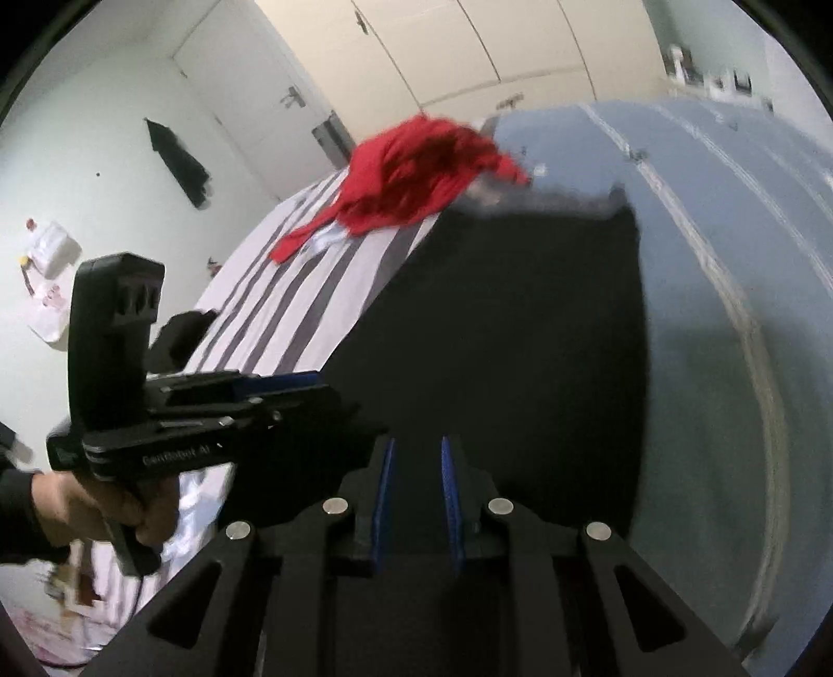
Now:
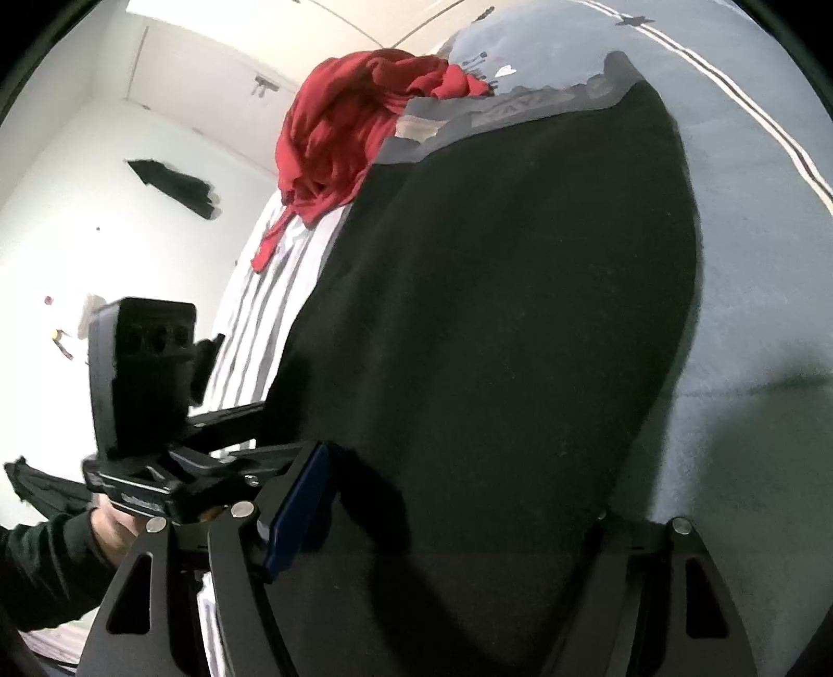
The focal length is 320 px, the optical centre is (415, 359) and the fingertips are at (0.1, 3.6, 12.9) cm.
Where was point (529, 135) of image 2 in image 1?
[557, 225]
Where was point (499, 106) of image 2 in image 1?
[543, 200]
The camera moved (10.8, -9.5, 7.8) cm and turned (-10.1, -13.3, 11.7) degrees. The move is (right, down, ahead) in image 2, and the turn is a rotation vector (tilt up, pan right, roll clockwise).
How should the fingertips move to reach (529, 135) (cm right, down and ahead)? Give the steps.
Same point in image 1: (557, 225)
Lens distortion: too large to triangulate
Depth by eye ≈ 13.7 cm
Right of the camera ≈ 6.4 cm
Down from the camera ≈ -12.5 cm
Offset = (right, down, depth) − fingertips = (6.4, -12.5, 13.7) − (0.1, 3.6, 12.9) = (6.3, -16.1, 0.8) cm
Would the fingertips close on that exact spot? no
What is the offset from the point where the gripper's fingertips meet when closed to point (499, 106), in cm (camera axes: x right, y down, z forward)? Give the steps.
Same point in image 1: (543, 200)
Lens distortion: too large to triangulate
Depth by eye ≈ 16.2 cm
Right of the camera ≈ 5.7 cm
Down from the camera ≈ -17.3 cm
Offset = (right, down, depth) − fingertips = (5.7, -17.3, 16.2) − (0.1, 3.6, 12.9) = (5.6, -20.9, 3.3) cm
Would the fingertips close on that exact spot? no
